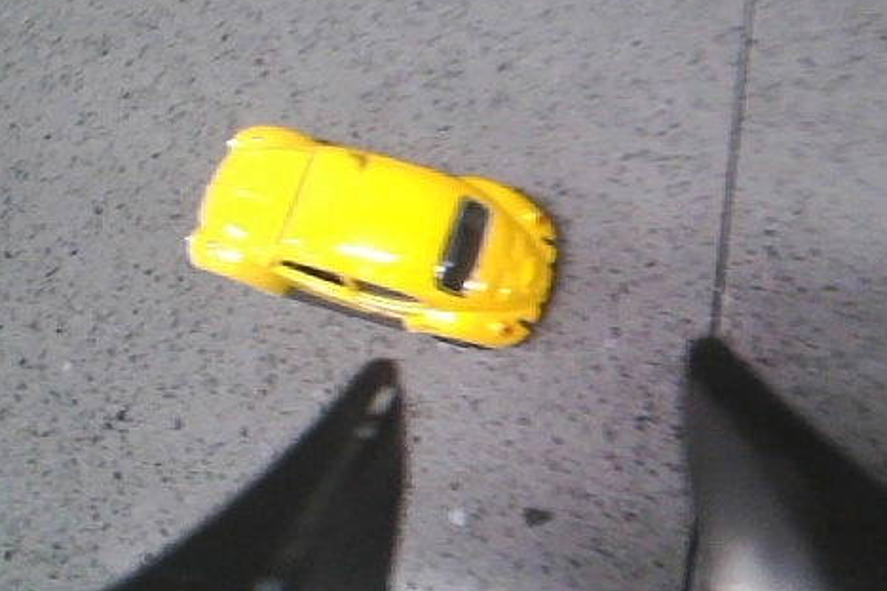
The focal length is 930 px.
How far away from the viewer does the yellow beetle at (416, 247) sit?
It's about 24.6 cm away.
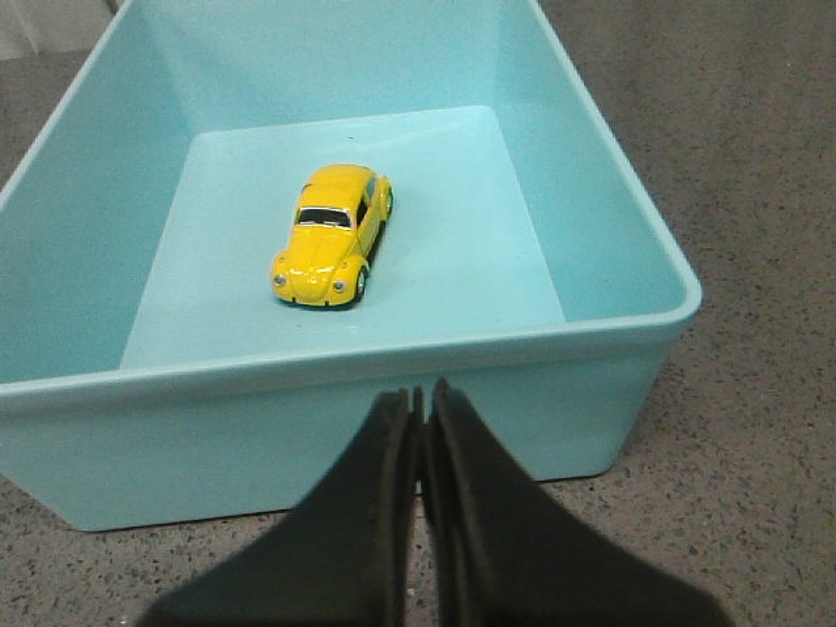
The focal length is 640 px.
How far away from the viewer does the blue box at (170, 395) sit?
It's about 18.8 cm away.
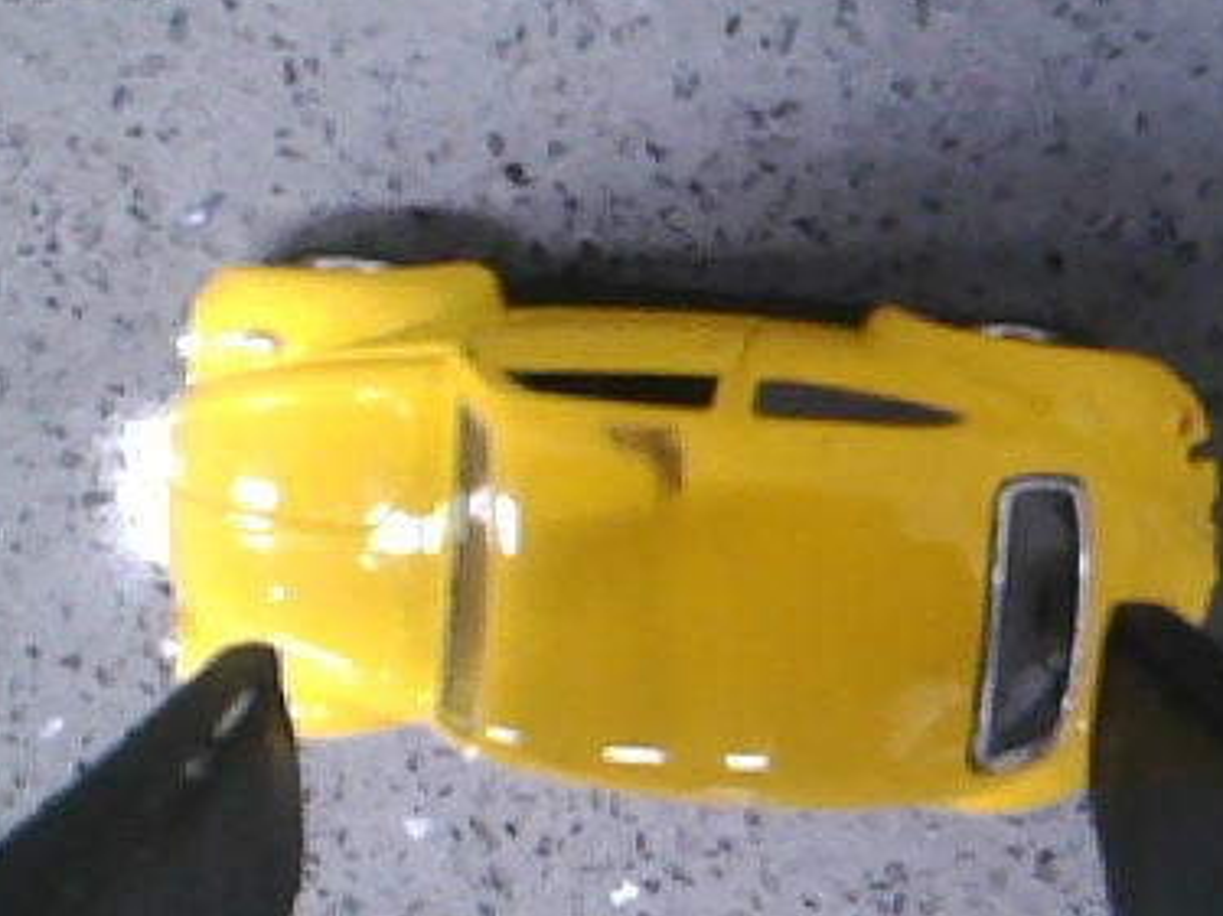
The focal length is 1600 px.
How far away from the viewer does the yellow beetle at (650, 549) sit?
It's about 13.7 cm away.
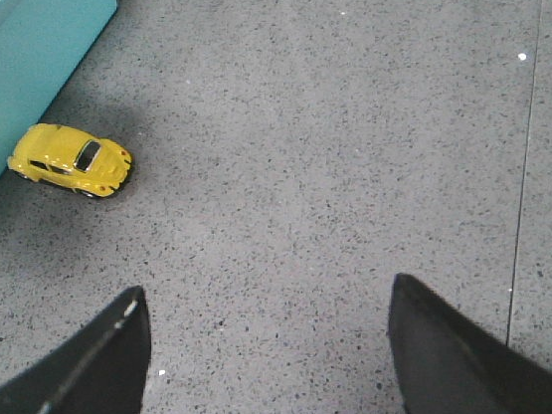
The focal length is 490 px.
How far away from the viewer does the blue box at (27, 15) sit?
It's about 40.2 cm away.
